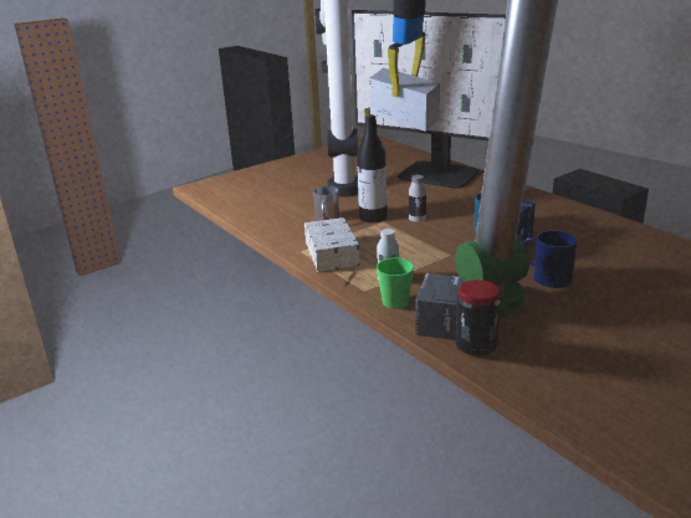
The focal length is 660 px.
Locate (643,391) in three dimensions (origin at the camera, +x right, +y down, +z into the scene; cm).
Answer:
(50.4, 22.5, 112.1)

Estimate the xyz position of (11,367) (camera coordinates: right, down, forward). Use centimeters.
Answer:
(-125.3, 40.5, 252.7)

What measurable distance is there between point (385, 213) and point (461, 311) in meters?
0.634

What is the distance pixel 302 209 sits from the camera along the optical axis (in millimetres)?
1881

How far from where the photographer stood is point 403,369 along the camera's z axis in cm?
262.0

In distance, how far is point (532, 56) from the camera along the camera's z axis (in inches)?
42.33

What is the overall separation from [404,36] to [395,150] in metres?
0.889

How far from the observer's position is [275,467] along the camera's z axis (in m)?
2.193

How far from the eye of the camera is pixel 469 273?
134.2 centimetres

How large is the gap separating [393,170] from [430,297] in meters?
0.932

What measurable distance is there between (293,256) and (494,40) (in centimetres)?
82.3

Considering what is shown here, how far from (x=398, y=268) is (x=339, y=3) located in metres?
0.720

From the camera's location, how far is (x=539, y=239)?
4.778 feet

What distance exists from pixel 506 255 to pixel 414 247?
14.25 inches

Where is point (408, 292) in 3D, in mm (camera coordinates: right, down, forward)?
(131, 70, 1381)

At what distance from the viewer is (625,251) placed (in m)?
1.569

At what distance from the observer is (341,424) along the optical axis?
7.743 ft

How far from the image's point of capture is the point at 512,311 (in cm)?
134.4
